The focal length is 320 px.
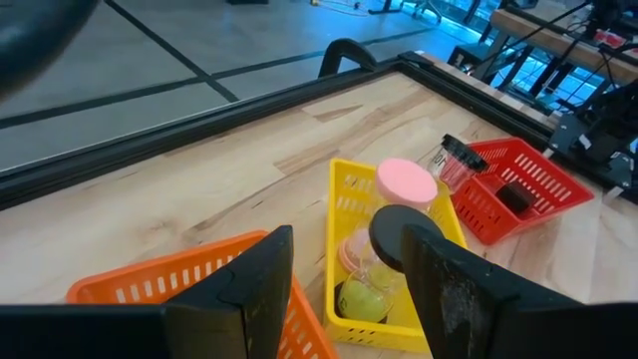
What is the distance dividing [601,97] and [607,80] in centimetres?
122.2

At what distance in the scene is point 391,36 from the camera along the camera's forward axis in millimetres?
3729

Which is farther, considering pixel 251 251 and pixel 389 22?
pixel 389 22

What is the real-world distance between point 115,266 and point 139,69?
2161 mm

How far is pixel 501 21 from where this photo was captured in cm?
156.5

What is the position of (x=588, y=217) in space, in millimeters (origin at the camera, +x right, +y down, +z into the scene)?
(364, 47, 434)

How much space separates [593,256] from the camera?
1.235 feet

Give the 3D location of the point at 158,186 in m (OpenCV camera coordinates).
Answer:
(-0.149, 0.004, 0.294)

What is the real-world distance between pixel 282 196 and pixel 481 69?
5.896ft

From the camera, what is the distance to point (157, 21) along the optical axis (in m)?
2.554

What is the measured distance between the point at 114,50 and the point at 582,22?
266.6 centimetres

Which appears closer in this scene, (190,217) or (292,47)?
(190,217)

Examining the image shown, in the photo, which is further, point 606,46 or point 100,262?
point 606,46

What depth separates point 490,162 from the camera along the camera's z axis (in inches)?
16.87

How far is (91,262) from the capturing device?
9.05 inches

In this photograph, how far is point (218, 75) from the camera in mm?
2182

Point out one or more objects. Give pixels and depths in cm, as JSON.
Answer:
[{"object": "yellow basket", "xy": [349, 184], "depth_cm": 30.5}, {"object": "pink-lidded cylinder", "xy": [406, 183], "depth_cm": 21.9}]

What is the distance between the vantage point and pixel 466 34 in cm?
437.7
